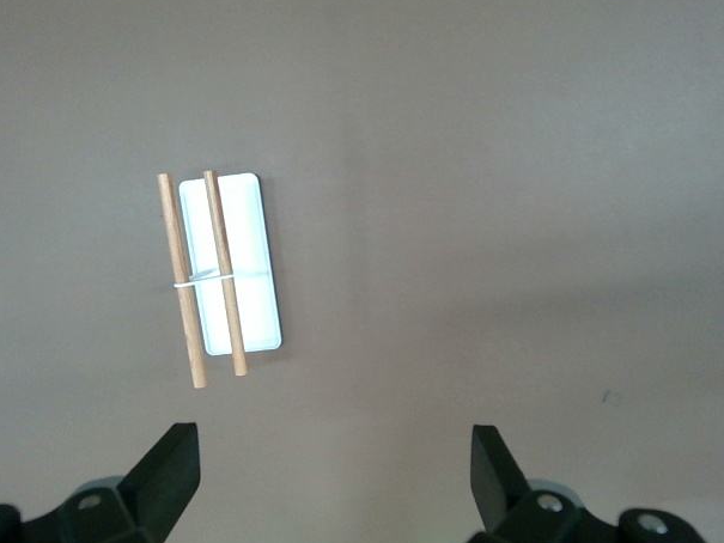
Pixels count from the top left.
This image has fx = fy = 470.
[request] distance from camera to the spot at <668, 150>? No need to be exact.
[reply] around 0.61 metres
[request] How far does the camera sit from the spot at <601, 220>? No need to be exact.
[reply] around 0.62 metres
[request] Tell me the distance from the viewpoint to the spot at <126, 432>. No need to be exact.
[reply] around 0.67 metres
[request] How far off is the spot at <205, 530> from whoever took this picture? No need to be exact.
[reply] around 0.68 metres
[request] Tell me the distance from the camera to the spot at <598, 102>. No need to be exact.
[reply] around 0.60 metres
[request] Find the distance between the spot at <126, 432> and the spot at <358, 333>. No need to be exact.
[reply] around 0.37 metres
